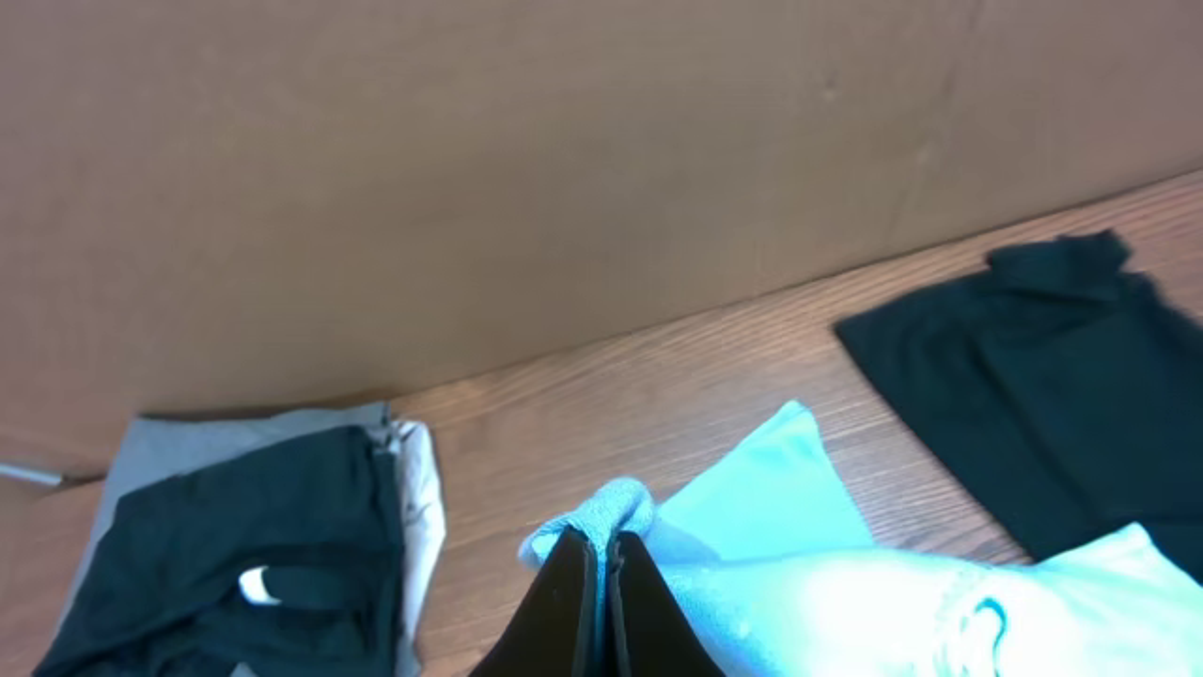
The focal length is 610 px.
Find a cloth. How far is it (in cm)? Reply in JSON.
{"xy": [170, 448], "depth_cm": 51.5}
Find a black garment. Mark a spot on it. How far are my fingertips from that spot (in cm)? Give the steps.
Where the fingertips would meet: pixel (598, 556), depth ≈ 9.5 cm
Black garment: pixel (290, 508), depth ≈ 46.8 cm
Forward = object depth - fingertip depth = 46.8 - 9.5 = 37.3 cm
Right of the fingertips ≈ -24.1 cm
Down from the fingertips ≈ 9.6 cm
Distance = √(forward² + right² + down²) = √(37.3² + (-24.1)² + 9.6²) = 45.4 cm
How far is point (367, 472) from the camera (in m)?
0.472
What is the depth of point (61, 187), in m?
0.324
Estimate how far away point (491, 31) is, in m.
0.308
